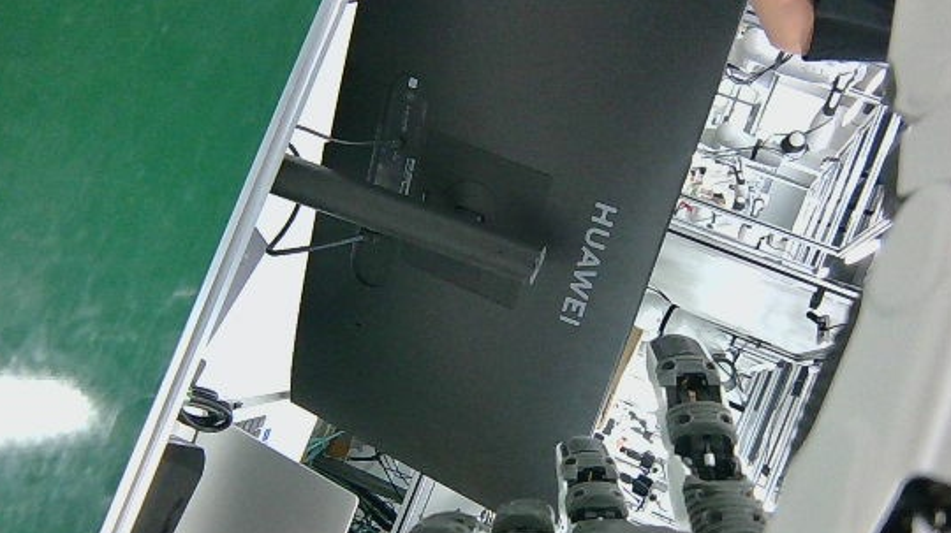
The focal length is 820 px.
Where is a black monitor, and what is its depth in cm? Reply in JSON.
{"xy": [541, 43], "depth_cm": 64.0}
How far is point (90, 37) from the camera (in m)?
0.220
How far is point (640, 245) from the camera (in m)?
0.655
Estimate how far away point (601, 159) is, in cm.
64.6
